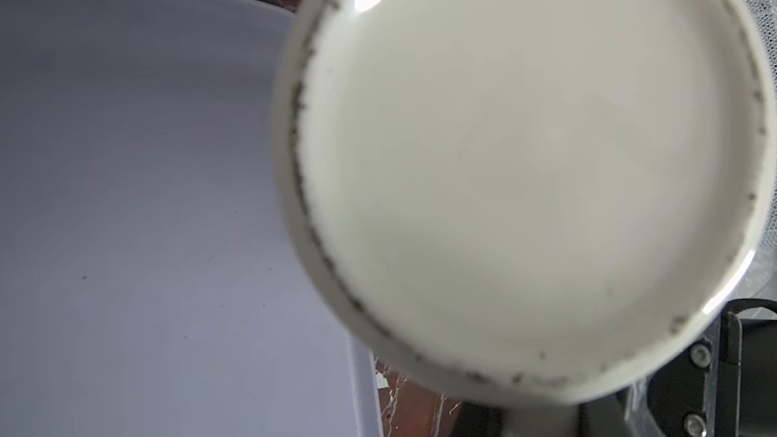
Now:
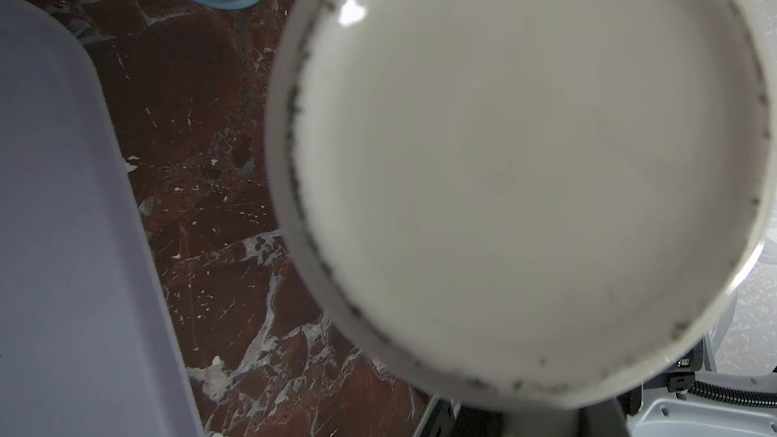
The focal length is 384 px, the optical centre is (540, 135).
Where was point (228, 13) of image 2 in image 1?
hidden
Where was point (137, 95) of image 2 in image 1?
hidden
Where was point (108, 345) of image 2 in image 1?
hidden
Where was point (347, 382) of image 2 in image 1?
hidden
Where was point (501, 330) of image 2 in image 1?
moved
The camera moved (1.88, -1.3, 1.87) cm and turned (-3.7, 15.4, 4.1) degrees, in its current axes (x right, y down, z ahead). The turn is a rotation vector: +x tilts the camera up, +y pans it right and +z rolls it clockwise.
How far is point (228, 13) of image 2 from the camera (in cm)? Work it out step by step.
In image 1: hidden, so can't triangulate
Depth ≈ 30.1 cm
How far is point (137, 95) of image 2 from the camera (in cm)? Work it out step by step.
In image 1: hidden, so can't triangulate
Depth ≈ 22.6 cm
